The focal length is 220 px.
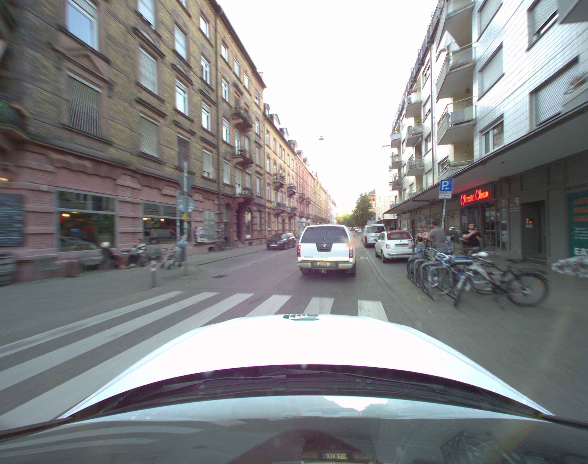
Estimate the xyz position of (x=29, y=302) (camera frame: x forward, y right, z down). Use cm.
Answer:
(505, -617, 162)

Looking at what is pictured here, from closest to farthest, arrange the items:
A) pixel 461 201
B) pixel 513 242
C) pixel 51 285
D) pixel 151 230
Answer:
pixel 51 285 < pixel 513 242 < pixel 461 201 < pixel 151 230

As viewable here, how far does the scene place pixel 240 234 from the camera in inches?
824

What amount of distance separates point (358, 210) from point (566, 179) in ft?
200

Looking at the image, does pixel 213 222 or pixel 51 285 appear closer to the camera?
pixel 51 285

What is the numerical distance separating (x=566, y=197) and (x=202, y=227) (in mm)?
16606

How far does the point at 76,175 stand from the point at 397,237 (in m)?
13.3

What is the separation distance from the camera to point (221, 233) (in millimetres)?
17202

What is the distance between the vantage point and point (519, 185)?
8.45 meters

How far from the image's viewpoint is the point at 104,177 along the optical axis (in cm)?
922

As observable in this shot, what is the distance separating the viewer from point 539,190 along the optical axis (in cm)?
750

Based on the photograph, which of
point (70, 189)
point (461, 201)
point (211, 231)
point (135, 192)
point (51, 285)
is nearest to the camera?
point (51, 285)

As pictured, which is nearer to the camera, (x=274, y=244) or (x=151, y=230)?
(x=151, y=230)

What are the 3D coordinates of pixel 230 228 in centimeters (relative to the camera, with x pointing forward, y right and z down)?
(1908, -584, -23)

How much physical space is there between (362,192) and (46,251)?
216 ft

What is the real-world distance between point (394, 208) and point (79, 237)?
25637 mm

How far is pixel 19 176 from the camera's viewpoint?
691 centimetres

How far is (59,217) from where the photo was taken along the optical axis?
7520mm

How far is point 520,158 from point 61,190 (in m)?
15.5

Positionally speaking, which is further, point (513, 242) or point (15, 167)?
point (513, 242)

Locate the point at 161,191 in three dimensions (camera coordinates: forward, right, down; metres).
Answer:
(12.02, -7.44, -2.13)

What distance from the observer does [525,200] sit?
813cm

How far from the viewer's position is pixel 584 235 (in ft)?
20.1
